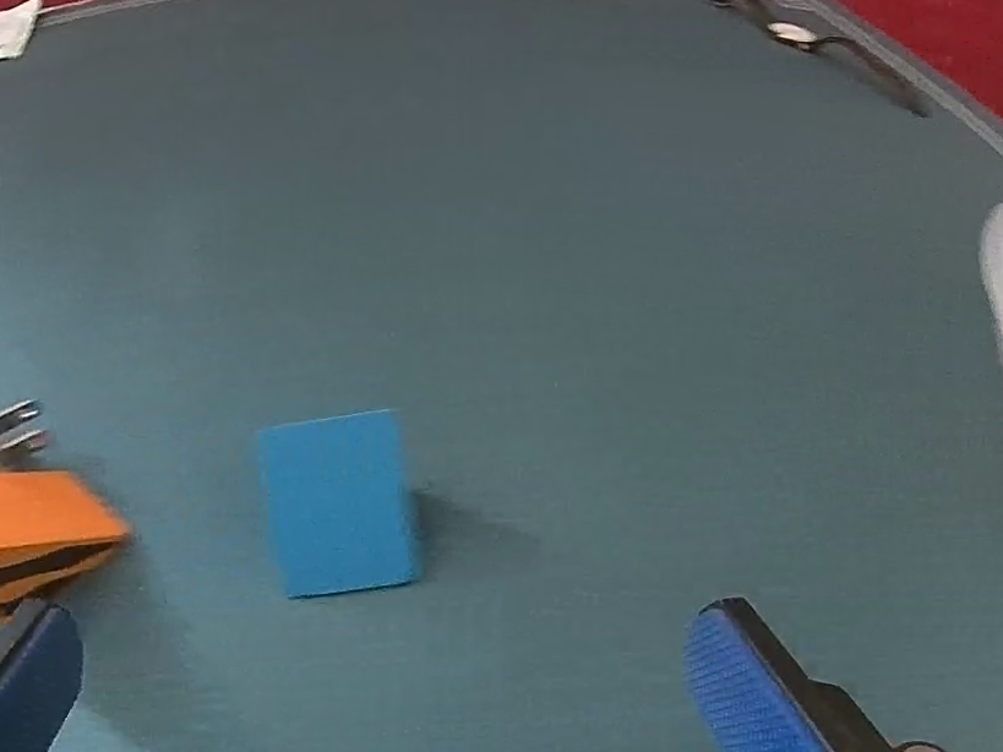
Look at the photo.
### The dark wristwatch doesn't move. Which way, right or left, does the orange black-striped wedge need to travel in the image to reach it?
right

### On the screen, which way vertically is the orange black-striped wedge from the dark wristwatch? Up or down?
down

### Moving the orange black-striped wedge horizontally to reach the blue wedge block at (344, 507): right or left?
right

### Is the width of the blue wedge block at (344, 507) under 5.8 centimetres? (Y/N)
Y

